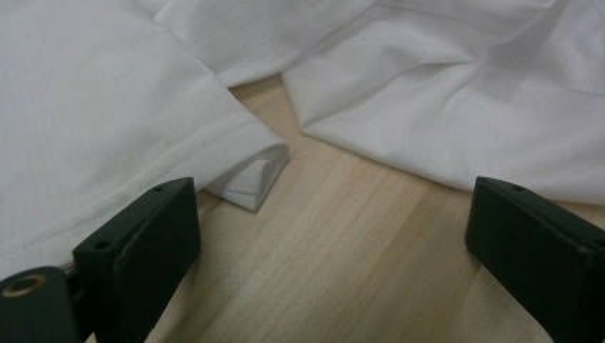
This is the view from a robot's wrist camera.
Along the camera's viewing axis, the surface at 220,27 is 12 cm out.
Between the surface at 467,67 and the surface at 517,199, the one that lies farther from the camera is the surface at 467,67.
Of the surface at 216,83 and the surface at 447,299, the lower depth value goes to the surface at 447,299.
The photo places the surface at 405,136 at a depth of 11 cm.
